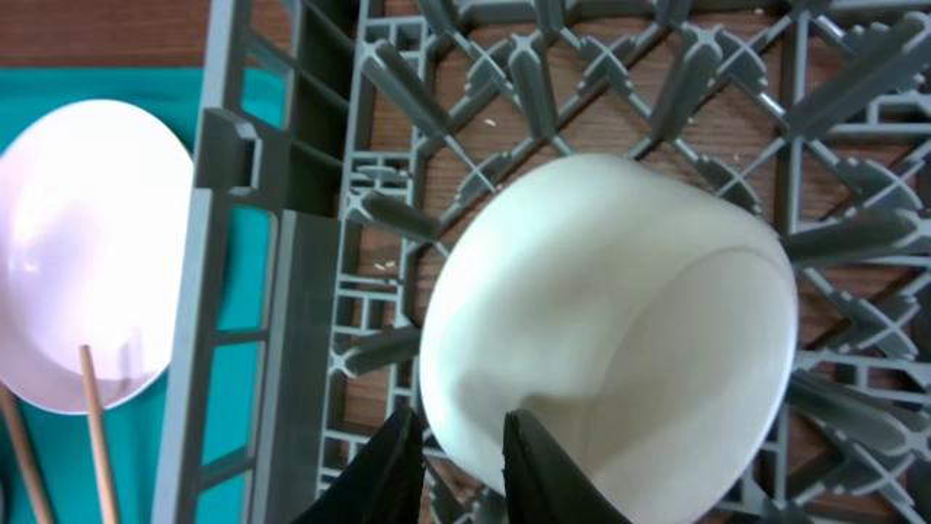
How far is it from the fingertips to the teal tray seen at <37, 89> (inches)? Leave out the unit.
15.8
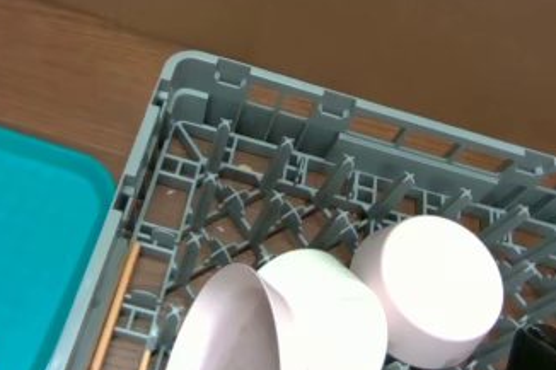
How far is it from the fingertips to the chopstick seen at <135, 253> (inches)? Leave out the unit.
14.3
